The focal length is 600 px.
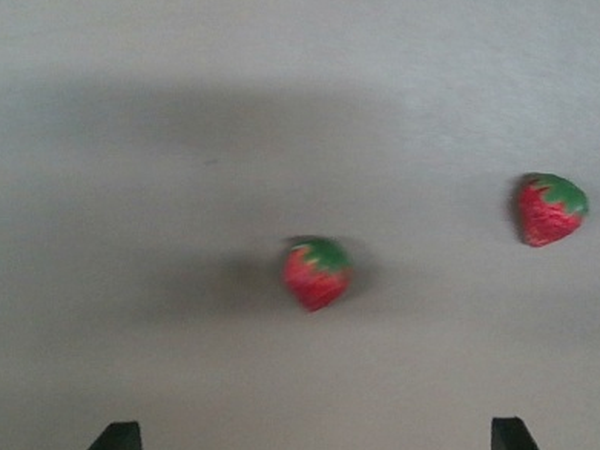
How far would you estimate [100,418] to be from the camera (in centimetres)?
33.1

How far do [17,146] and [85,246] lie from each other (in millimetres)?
58

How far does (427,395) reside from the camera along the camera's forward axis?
1.029 feet

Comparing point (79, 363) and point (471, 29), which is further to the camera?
point (79, 363)

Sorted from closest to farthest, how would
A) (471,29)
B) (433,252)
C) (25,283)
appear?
(471,29) → (433,252) → (25,283)

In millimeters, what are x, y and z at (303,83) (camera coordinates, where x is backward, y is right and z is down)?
(-286, 2, -68)

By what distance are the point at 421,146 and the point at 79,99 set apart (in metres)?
0.168

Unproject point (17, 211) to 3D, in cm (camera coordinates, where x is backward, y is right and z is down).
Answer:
(-31.1, -14.1, -0.7)

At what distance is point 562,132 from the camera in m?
0.280

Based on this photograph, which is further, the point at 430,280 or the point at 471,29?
the point at 430,280

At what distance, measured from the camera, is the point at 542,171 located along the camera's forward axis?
0.936 ft

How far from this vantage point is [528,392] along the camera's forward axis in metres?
0.309

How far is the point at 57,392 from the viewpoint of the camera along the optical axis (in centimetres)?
33.0

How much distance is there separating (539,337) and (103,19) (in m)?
0.269

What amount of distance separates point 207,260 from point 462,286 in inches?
5.16

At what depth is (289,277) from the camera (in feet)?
0.938

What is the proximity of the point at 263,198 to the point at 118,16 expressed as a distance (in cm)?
11.0

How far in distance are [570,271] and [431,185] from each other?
0.085 meters

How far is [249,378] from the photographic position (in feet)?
1.050

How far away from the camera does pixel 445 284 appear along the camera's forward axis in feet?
0.987

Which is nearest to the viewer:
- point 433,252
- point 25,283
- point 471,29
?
point 471,29

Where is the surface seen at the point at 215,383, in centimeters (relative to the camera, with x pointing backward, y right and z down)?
(-32.2, -4.4, 8.4)

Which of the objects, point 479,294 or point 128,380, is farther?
point 128,380
